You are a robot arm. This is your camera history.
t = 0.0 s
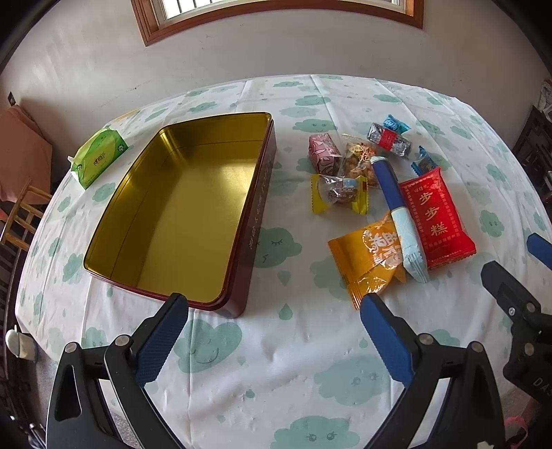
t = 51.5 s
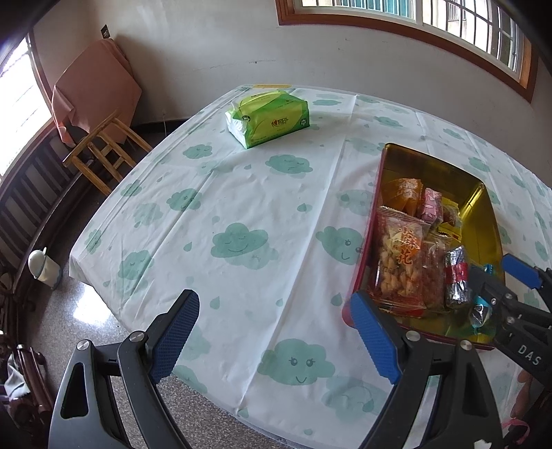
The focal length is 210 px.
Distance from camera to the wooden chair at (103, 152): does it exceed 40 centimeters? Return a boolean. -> true
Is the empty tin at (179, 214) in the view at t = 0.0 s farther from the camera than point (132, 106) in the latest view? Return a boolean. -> false
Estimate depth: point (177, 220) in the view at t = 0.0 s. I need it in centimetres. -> 23.0 centimeters
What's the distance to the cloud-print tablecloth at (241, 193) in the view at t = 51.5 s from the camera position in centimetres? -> 28.6 centimeters
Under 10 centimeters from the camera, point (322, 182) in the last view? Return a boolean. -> false
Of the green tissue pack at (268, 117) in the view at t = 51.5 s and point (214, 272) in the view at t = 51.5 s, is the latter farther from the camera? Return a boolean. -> false
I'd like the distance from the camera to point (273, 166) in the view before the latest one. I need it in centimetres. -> 25.7 centimeters
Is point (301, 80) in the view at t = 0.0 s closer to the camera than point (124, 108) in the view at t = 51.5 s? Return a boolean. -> true
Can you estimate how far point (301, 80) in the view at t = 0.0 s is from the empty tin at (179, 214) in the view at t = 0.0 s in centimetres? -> 43.2 centimeters
